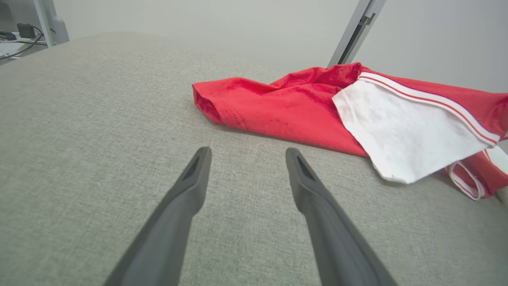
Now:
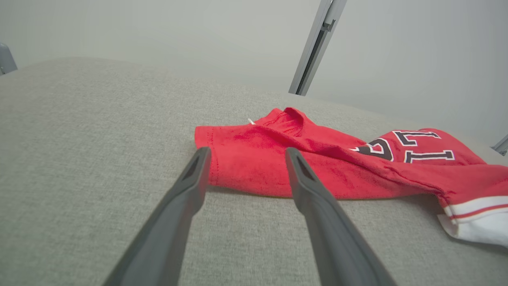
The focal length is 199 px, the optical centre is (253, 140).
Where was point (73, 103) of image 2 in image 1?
[139, 66]
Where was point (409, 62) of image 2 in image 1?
[448, 63]
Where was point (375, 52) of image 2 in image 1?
[414, 49]
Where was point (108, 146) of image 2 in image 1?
[174, 102]
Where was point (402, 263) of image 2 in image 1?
[427, 229]
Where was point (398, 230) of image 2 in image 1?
[426, 203]
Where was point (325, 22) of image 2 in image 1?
[364, 15]
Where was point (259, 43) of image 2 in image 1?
[295, 32]
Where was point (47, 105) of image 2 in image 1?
[118, 65]
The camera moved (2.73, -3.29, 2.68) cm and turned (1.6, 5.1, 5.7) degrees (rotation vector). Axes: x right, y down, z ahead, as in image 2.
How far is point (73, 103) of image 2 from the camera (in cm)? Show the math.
In image 1: (139, 66)
Lens distortion: too large to triangulate
Depth by eye ≈ 23.2 cm
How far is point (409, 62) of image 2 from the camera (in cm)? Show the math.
In image 1: (448, 63)
Lens distortion: too large to triangulate
Depth by eye ≈ 66.7 cm
